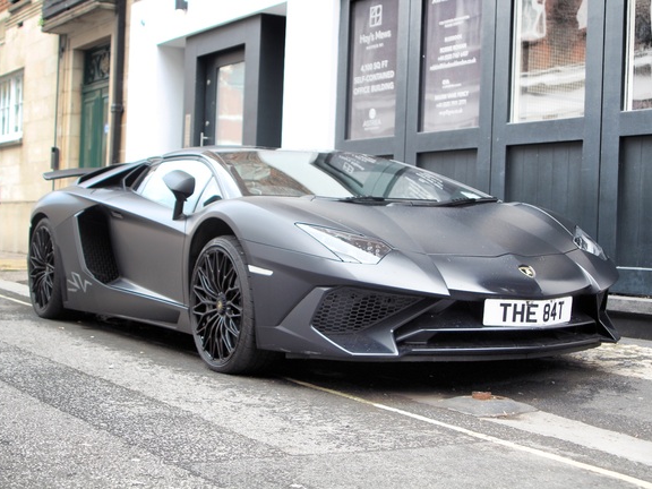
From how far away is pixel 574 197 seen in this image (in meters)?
7.26

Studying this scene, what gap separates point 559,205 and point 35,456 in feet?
17.0

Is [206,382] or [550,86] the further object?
[550,86]

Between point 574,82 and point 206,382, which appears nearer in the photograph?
point 206,382

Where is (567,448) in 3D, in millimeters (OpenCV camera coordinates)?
(899, 760, 3539)

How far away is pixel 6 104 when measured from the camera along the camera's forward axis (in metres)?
19.4

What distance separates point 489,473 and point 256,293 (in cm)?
168

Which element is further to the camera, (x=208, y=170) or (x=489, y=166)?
(x=489, y=166)

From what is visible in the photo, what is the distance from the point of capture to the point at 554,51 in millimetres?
7711

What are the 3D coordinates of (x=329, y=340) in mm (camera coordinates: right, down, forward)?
(17, 418, 4156)

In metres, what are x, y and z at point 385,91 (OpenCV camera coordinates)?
(0.60, -1.54, 9.53)

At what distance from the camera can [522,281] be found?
4.30 metres

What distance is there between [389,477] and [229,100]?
9.90m

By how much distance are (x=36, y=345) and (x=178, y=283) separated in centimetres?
102

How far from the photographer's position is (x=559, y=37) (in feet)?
25.2

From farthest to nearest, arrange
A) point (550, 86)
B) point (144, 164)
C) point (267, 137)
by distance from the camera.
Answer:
point (267, 137) → point (550, 86) → point (144, 164)

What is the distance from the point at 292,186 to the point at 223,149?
2.76 feet

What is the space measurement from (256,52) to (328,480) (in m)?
9.03

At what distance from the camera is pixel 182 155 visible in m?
5.88

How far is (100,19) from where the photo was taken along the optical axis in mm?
15156

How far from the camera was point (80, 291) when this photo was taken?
20.6 ft

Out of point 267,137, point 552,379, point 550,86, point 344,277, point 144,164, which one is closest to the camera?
point 344,277

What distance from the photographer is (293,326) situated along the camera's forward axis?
14.0 ft
